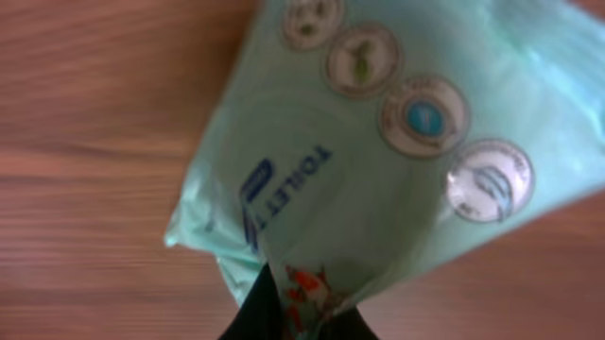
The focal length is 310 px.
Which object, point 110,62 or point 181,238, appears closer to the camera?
point 110,62

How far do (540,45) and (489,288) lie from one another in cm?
10.7

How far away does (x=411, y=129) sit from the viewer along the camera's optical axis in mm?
108

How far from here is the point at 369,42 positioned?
4.01 inches

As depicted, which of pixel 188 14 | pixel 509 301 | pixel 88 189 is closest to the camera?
pixel 188 14

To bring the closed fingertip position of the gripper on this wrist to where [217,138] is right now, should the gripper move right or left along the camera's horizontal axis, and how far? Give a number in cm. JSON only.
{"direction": "left", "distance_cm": 3.0}

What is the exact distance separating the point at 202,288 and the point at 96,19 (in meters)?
0.12

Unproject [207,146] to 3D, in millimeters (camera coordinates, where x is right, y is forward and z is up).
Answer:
(-35, 116, 8)

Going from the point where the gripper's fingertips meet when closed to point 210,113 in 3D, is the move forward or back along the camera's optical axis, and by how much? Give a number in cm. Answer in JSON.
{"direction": "forward", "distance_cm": 1.9}

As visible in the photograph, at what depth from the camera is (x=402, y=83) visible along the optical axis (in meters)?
0.10

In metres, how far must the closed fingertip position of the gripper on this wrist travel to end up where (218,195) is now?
0.04

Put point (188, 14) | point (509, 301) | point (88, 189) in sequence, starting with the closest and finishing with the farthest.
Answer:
1. point (188, 14)
2. point (88, 189)
3. point (509, 301)

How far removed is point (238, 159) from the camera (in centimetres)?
11.0

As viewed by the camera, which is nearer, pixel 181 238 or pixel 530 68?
pixel 530 68

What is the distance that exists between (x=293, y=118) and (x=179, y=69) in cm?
4.4

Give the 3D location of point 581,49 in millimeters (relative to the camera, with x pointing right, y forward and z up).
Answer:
(97, 105, 41)

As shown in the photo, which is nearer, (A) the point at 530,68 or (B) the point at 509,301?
(A) the point at 530,68

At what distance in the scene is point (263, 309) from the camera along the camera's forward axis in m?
0.07

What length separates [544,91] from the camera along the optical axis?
0.359 feet

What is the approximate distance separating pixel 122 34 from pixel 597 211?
198mm

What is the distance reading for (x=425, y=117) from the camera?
10.8 centimetres

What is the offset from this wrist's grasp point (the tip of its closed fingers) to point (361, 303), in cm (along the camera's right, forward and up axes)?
(3.0, 5.4, -3.1)

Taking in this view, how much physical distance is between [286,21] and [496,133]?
8.5cm

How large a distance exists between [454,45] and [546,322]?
14.7cm

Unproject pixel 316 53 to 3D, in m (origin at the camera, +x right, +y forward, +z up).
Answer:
(0.005, 0.102, 0.039)

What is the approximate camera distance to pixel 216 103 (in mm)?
112

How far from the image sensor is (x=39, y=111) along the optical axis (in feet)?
0.37
